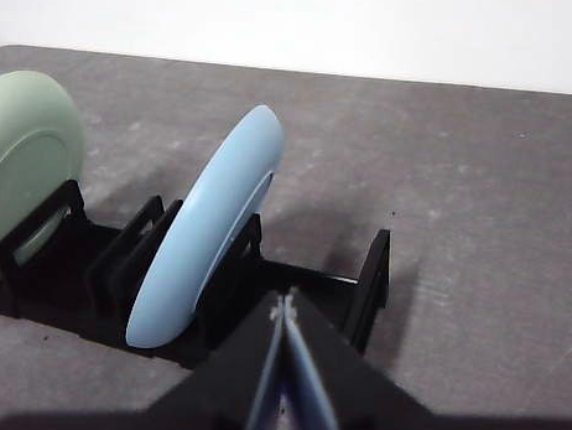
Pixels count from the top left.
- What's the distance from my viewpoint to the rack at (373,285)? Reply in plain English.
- The rack at (373,285) has a depth from the camera of 41.4 cm.
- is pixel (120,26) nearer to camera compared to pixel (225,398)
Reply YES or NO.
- NO
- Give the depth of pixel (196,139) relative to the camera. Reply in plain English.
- In this image, the depth of pixel (196,139) is roughly 70.7 cm.
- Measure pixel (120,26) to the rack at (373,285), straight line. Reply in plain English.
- From pixel (120,26) to the rack at (373,285) it is 69.5 cm.
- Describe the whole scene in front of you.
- A black rack with upright dividers sits on a mottled grey-brown surface, with a white area beyond it at the top of the view. A light blue plate leans in the middle of the rack, and a pale green one stands at the left, partly cut off by the edge of the image. The blurry tips of my gripper reach in from the bottom, close to the rack.
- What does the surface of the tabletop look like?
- It is a dull grey-brown with a mottled look and some lighter smudges.
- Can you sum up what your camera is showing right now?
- I see a black rack on a grey-brown surface holding a light blue plate and a pale green plate, with my gripper in front of it.
